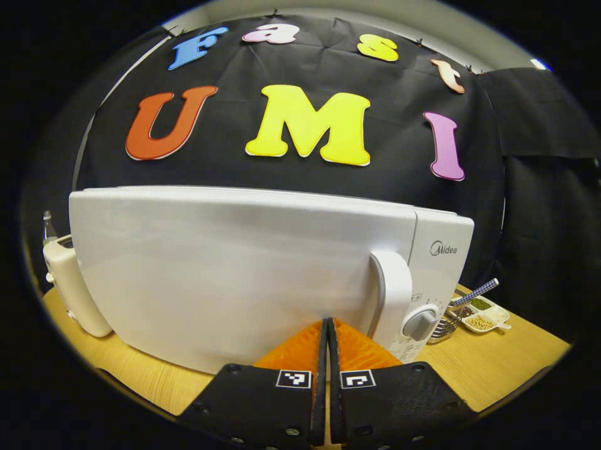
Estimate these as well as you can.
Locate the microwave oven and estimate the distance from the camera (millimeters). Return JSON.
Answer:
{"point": [256, 275], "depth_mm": 116}
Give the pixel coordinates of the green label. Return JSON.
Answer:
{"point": null}
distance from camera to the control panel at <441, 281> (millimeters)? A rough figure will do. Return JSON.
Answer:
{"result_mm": 125}
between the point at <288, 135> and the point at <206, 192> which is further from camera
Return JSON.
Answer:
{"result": "point at <288, 135>"}
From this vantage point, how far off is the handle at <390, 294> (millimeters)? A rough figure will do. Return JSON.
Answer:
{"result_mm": 97}
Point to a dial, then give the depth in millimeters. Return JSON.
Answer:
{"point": [419, 322], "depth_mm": 128}
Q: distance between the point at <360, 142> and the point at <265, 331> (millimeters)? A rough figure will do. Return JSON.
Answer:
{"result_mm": 525}
